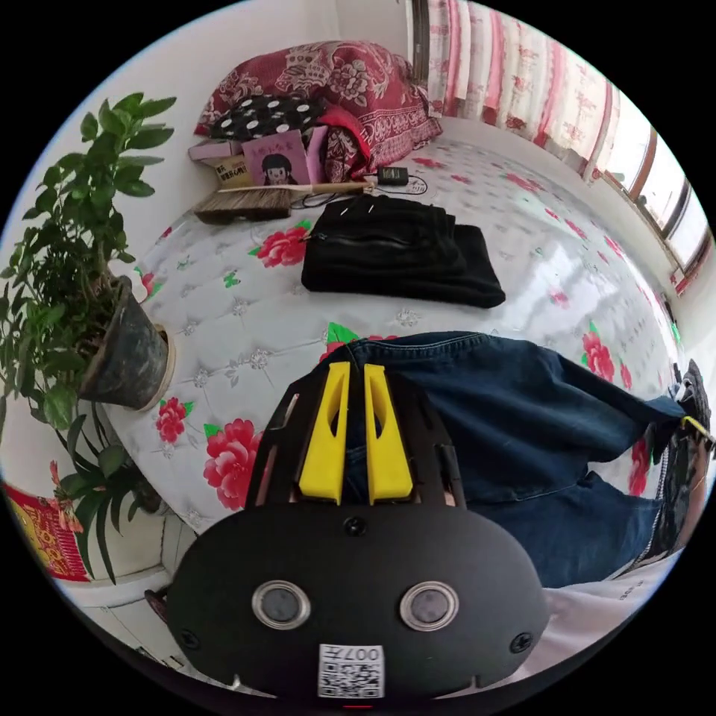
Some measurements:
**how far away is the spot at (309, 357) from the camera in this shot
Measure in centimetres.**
32.4 cm.

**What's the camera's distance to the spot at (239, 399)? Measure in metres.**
0.304 m.

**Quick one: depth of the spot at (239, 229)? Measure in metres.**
0.479 m.

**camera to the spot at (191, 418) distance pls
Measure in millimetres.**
290 mm.

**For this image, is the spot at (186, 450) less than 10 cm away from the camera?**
No.

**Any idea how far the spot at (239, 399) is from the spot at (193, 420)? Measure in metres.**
0.104 m.

